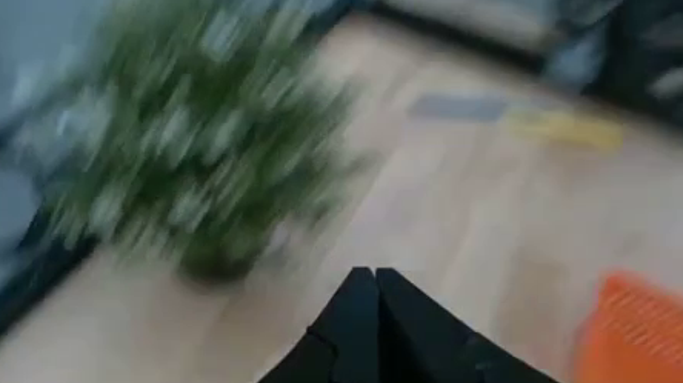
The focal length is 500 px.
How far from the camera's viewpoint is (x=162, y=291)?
14.72 inches

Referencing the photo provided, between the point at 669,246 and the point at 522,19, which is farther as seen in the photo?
the point at 522,19

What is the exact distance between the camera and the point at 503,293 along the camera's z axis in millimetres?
418

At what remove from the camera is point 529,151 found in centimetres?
56.0

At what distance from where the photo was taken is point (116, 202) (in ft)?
0.799

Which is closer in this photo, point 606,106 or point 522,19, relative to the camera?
point 606,106

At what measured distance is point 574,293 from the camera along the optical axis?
1.405 feet

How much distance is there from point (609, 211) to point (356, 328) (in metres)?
0.510

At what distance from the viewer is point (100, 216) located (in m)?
0.243

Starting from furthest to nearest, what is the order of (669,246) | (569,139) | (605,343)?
(569,139), (669,246), (605,343)

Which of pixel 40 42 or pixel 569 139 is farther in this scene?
pixel 40 42

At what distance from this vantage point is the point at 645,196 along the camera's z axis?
534mm

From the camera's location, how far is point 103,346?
0.337 meters

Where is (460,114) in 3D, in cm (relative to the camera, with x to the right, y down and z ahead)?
(13.9, -9.0, 58.9)

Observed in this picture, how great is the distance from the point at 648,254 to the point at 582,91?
0.255 meters

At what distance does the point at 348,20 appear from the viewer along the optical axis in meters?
0.709

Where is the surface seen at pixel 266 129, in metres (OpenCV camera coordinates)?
(-0.037, -0.030, 0.245)

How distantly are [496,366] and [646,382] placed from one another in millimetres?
398

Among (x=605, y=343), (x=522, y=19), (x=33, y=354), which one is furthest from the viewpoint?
(x=522, y=19)

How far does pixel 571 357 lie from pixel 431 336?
0.369 metres

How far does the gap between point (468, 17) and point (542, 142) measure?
262mm

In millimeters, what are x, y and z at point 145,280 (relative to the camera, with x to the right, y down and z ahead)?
(-152, 69, 378)

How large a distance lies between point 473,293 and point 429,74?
12.89 inches
